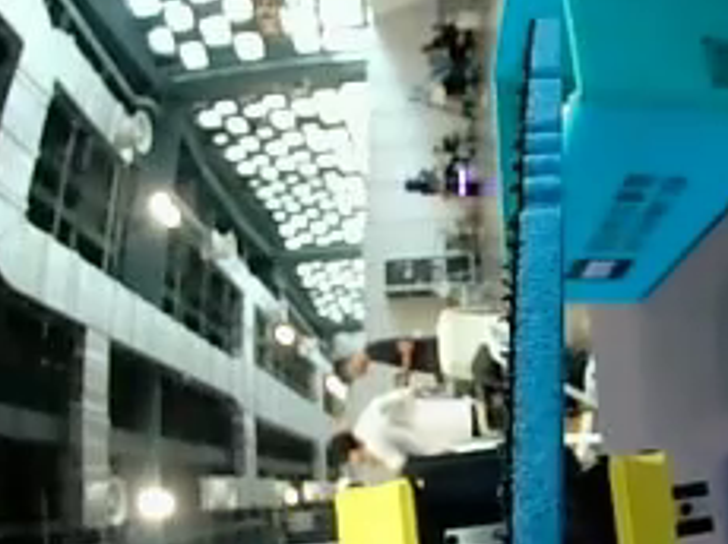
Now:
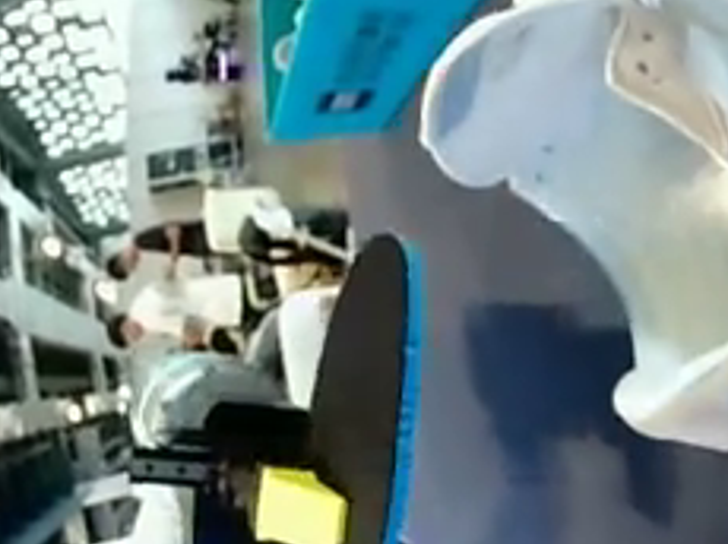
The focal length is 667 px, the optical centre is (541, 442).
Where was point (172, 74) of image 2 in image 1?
[411, 184]
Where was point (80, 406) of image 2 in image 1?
[298, 491]
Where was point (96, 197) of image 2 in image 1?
[332, 293]
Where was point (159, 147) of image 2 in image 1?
[397, 254]
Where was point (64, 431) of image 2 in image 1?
[279, 512]
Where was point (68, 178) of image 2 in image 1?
[305, 271]
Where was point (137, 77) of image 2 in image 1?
[377, 183]
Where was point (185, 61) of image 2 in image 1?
[424, 173]
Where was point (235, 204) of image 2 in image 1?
[471, 328]
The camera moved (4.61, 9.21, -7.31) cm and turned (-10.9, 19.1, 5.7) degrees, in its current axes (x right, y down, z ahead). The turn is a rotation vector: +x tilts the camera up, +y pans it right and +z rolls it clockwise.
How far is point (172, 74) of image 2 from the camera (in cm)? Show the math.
Same point in image 1: (411, 184)
Lens distortion: too large to triangulate
Depth ≈ 576.3 cm
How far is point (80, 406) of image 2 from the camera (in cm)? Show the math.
Same point in image 1: (298, 491)
Lens distortion: too large to triangulate
Depth ≈ 589.0 cm
